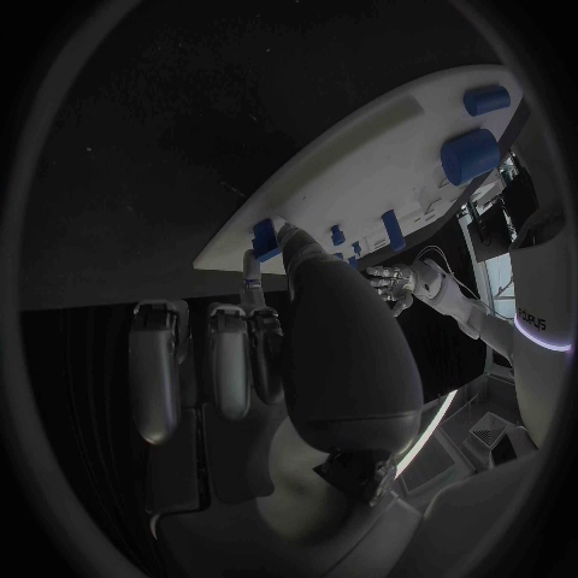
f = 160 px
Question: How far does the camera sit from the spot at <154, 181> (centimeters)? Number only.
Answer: 6.8

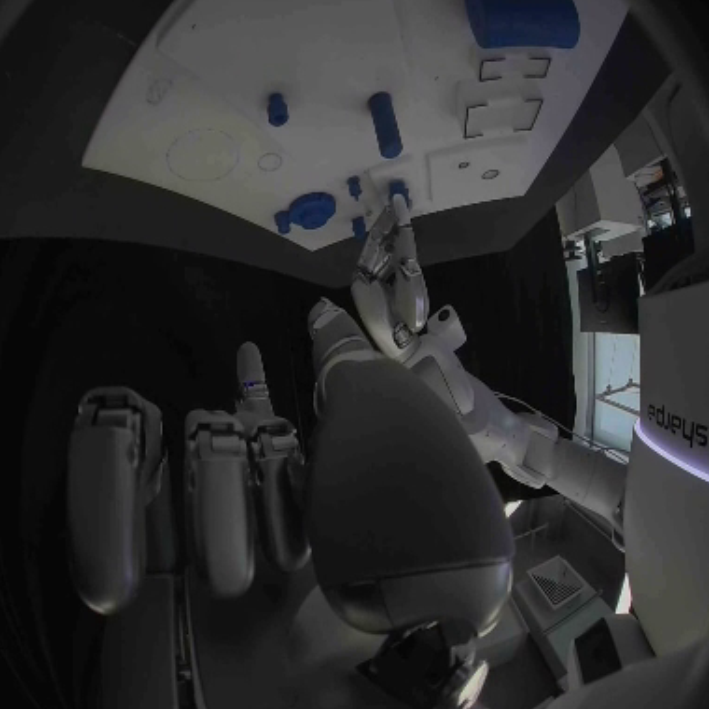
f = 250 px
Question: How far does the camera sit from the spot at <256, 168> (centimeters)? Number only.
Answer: 20.8

